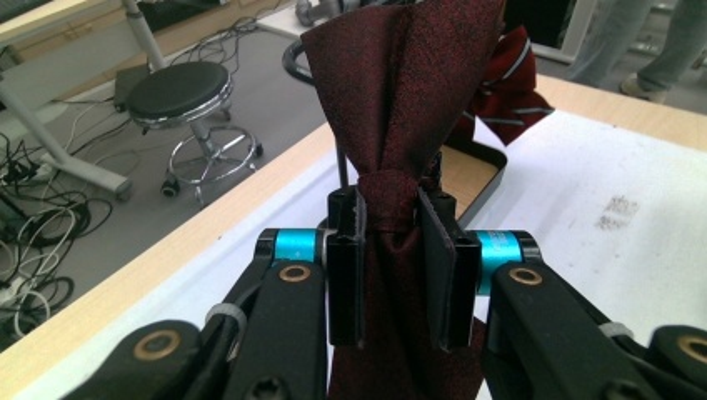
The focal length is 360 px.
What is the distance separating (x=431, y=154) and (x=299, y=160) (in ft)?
1.24

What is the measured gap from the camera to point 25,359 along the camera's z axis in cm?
31.3

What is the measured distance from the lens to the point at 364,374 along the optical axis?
0.10m

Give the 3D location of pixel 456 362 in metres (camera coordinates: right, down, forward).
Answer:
(0.026, 0.041, 0.092)

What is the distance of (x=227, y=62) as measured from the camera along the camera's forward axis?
7.029 feet

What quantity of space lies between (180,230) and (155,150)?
137.9 cm

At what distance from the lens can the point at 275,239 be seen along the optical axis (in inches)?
3.38

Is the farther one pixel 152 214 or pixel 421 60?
pixel 152 214

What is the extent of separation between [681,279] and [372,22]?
0.35 m

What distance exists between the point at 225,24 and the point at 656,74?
8.061 ft

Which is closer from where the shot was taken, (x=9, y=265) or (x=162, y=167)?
(x=9, y=265)

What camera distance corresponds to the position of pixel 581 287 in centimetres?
29.5

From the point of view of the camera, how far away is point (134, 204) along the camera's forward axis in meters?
1.36

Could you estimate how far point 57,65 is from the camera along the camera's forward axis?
1396mm

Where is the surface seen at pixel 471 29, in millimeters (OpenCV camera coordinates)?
(30, -44, 93)

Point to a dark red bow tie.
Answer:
[401, 109]

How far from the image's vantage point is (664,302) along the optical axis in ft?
0.92

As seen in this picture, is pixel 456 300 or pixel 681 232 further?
pixel 681 232
